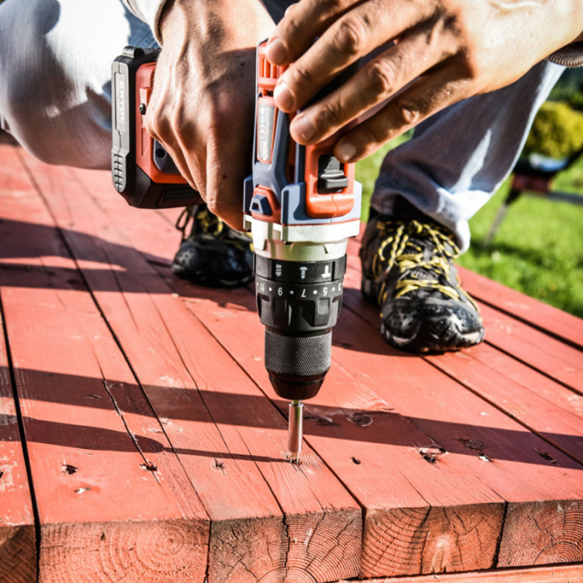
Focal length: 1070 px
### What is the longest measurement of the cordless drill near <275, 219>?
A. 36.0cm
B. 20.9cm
B.

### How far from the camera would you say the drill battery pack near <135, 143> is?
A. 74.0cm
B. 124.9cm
A.

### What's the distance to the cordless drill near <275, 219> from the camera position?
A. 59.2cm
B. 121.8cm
A.

